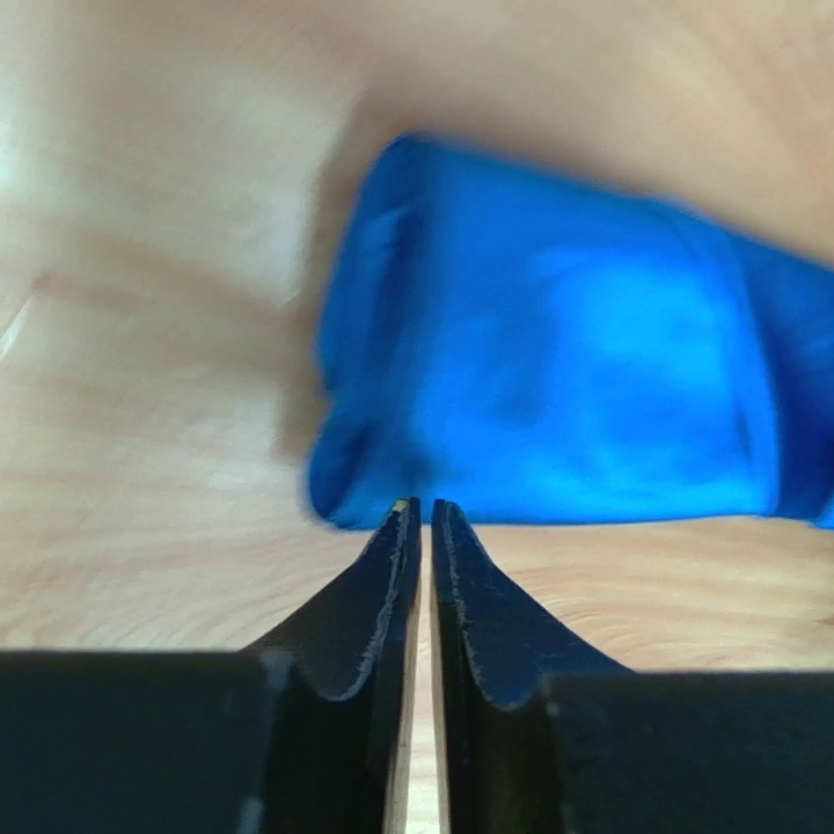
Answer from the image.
[request] Would the blue cloth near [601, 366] remain out ahead of the end effector after it moves 6 cm forward? Return a boolean.
[reply] False
[request] How far left or right should I steer the arm to line up with the blue cloth? Round it.
[reply] Right 4 cm
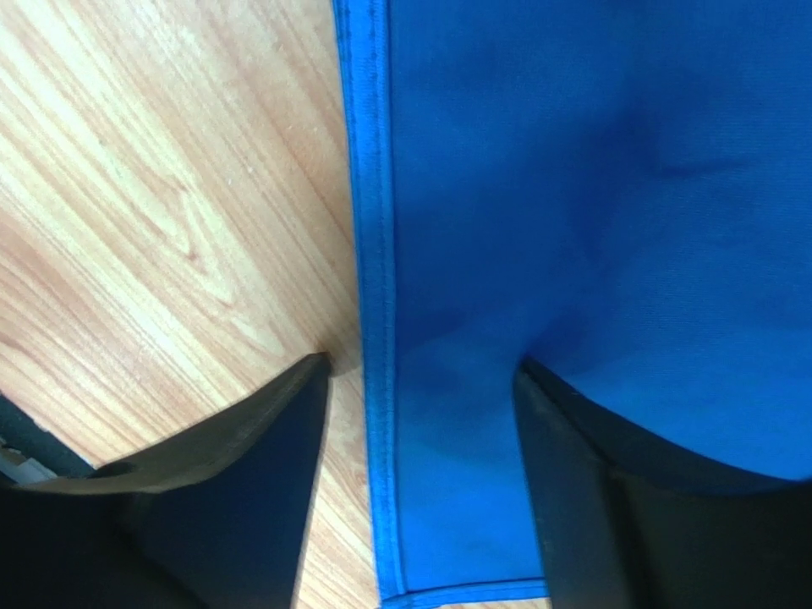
[request] Would the blue cloth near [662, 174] remain out ahead of the end effector after it moves 4 cm forward? Return a boolean.
[reply] False
[request] How far left or right should I steer the arm to line up with the blue cloth? Round it.
[reply] Right 5 cm
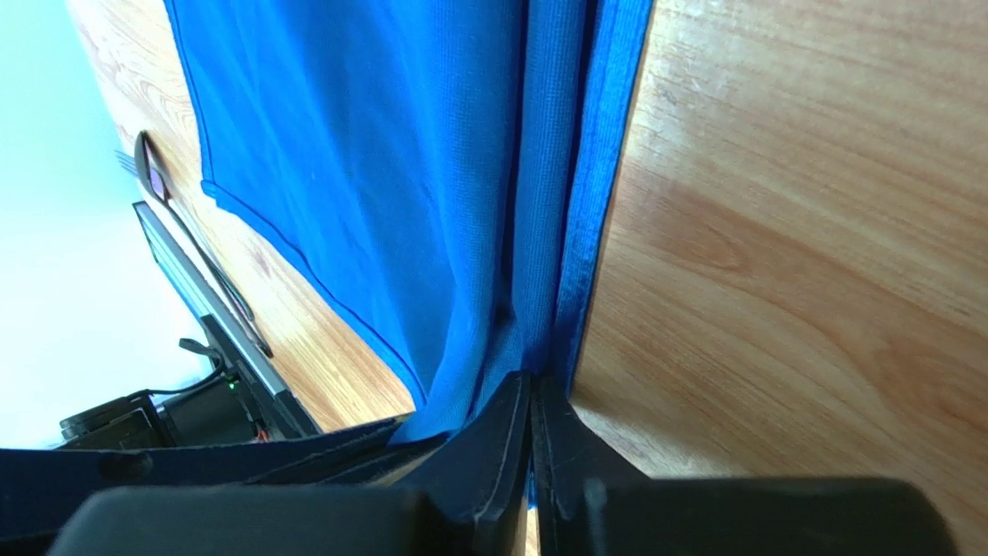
[request] Would the blue cloth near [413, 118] remain out ahead of the end effector after it moves 7.7 cm forward? Return a boolean.
[reply] False
[request] How far left or right should I steer the arm to line up with the blue cloth? Round it.
[reply] Left 3 cm
